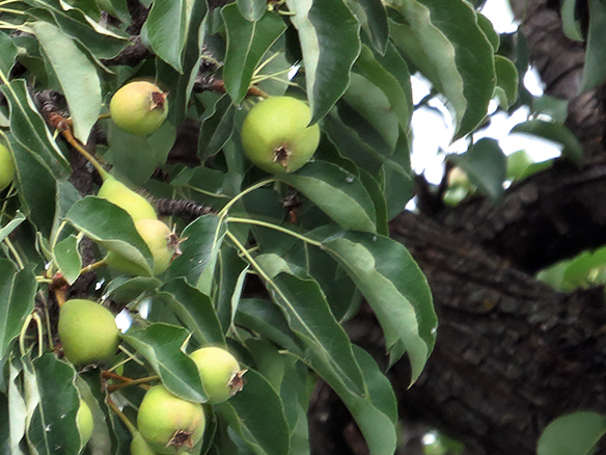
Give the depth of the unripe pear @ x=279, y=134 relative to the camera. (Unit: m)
0.831 metres
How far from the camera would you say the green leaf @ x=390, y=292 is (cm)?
82.8 centimetres
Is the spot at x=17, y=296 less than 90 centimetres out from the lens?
yes
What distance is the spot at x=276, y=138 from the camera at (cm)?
83.2 centimetres
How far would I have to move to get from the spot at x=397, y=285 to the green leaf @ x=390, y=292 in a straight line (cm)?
1.8 centimetres
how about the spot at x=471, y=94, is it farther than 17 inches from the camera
yes
